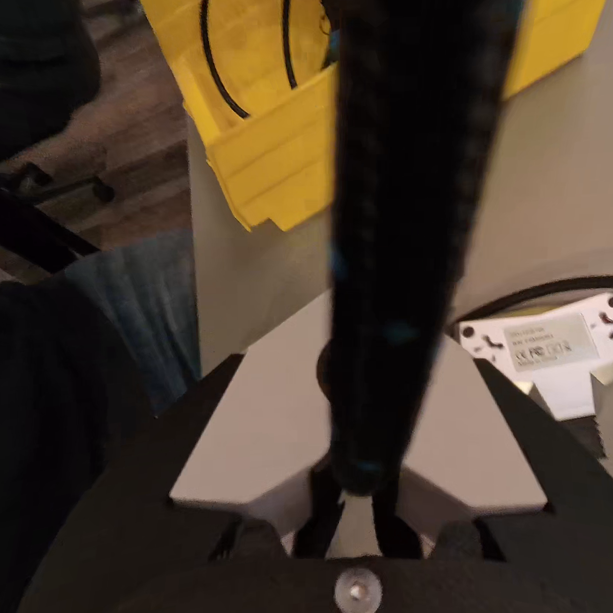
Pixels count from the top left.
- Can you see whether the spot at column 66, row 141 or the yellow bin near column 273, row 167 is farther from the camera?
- The farther one is the spot at column 66, row 141.
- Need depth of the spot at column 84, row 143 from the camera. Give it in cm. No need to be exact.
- Estimated at 183 centimetres.
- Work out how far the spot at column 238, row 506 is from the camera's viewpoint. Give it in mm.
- The spot at column 238, row 506 sits about 64 millimetres away.
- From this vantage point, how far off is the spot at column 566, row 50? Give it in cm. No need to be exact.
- Roughly 27 centimetres.
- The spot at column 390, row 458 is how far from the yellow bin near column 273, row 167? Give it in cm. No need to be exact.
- ~23 centimetres
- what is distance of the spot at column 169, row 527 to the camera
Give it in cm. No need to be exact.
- 6 centimetres or so.
